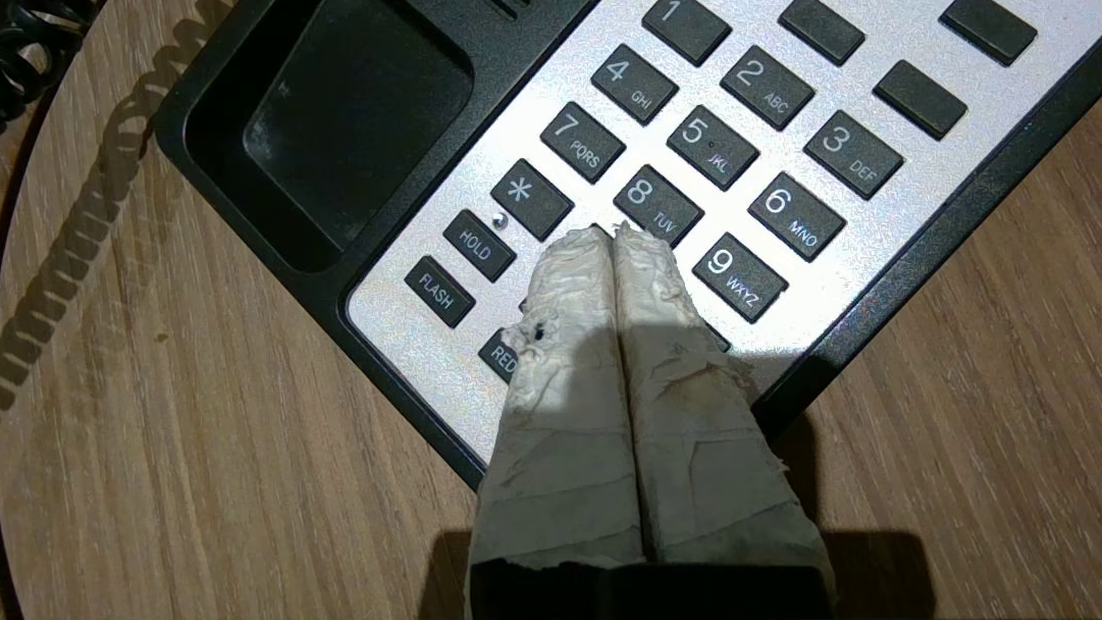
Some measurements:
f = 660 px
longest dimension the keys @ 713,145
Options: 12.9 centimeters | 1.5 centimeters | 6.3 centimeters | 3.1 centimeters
1.5 centimeters

